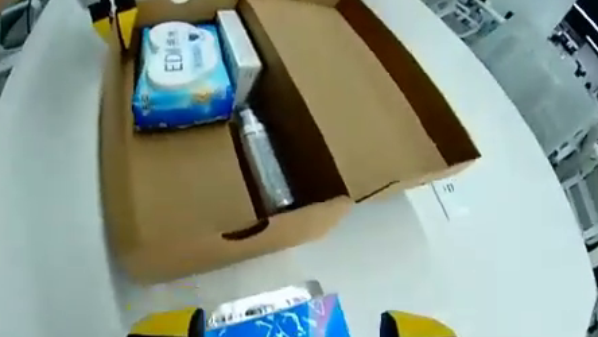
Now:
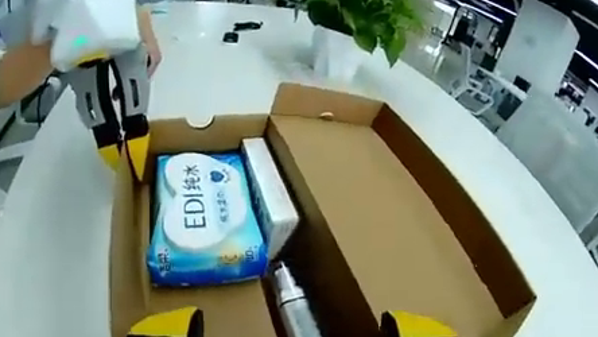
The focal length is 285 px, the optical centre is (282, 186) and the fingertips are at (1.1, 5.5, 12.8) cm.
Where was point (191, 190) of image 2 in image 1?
[172, 46]
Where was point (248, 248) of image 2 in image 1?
[217, 87]
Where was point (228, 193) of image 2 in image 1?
[202, 48]
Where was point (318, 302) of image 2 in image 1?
[276, 134]
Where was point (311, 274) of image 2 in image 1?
[271, 111]
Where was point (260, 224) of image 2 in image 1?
[229, 72]
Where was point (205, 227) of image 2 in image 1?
[182, 70]
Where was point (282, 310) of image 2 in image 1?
[244, 141]
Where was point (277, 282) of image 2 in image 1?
[242, 120]
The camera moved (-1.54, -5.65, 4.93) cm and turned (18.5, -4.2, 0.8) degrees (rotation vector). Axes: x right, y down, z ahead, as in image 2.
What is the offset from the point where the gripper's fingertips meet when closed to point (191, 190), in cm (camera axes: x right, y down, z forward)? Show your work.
Same point in image 1: (172, 46)
Lens distortion: too large to triangulate
Depth: about 24.0 cm
Right of the camera: about -7.9 cm
Down from the camera: about 0.4 cm
From the fingertips = (right, down, depth) - fingertips = (-7.9, 0.4, 24.0) - (1.1, 5.5, 12.8) = (-9.0, -5.1, 11.2) cm
If I closed now, would that point be between the fingertips? no
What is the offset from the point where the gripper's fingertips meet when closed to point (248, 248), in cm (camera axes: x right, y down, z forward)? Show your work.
Same point in image 1: (217, 87)
Lens distortion: too large to triangulate
Depth: about 22.4 cm
Right of the camera = (x - centre x) * depth / focal length = (248 - 282) * 22.4 / 285 = -2.7 cm
Down from the camera = (y - centre y) * depth / focal length = (248 - 186) * 22.4 / 285 = 4.9 cm
From the fingertips = (right, down, depth) - fingertips = (-2.7, 4.9, 22.4) - (1.1, 5.5, 12.8) = (-3.8, -0.6, 9.6) cm
If I closed now, would that point be between the fingertips? no
